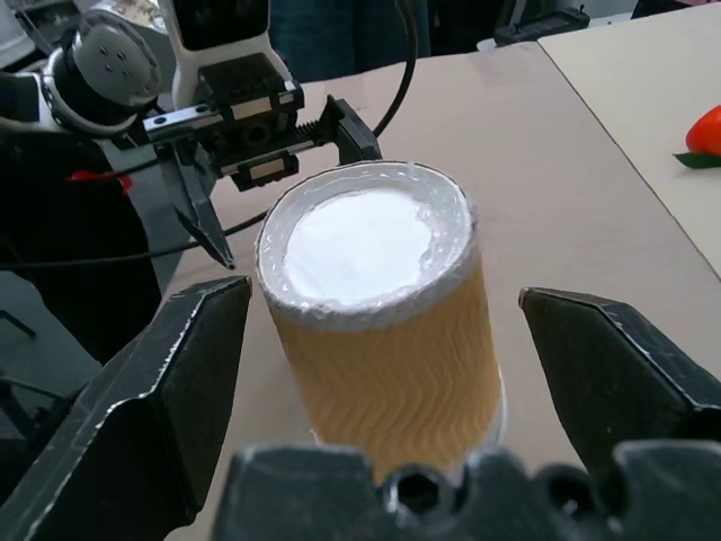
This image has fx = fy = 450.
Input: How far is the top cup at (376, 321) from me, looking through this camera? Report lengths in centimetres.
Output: 10.0cm
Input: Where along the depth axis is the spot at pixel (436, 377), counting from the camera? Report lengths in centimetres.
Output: 11.8cm
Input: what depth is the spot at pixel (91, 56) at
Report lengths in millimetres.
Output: 277mm
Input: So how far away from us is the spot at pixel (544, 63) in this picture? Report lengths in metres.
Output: 0.536m
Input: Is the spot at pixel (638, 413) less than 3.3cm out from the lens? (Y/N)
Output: N
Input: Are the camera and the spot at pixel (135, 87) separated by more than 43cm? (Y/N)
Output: N
